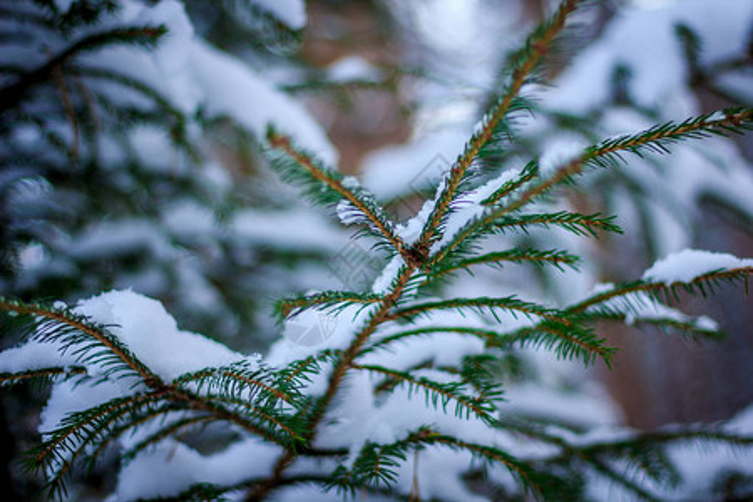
**Question:** camera to the surface at <606, 153> distance pls
A rough figure will do. Tell me briefly.
**Answer:** It's about 29cm away.

**Question:** Is the fir branch seen at <524, 225> more in the foreground than the clump of snow seen at <154, 333>? Answer yes or no.
**Answer:** Yes.

**Question:** Check whether the distance from the camera to the surface at <457, 427> is below 30cm. Answer yes or no.
**Answer:** No.

**Question:** Along the viewing direction, how far away is the surface at <333, 399>? A rough figure will do. Tell me briefly.
**Answer:** Looks like 40cm.

**Question:** Please report the distance between the lens and the surface at <256, 375>. A rough figure will do. Tell me briefly.
**Answer:** I'd estimate 33cm.

**Question:** What is the Euclidean distance between the clump of snow seen at <154, 333> and the fir branch seen at <524, 225>? A rough figure will do. Tell me briefly.
**Answer:** 25cm

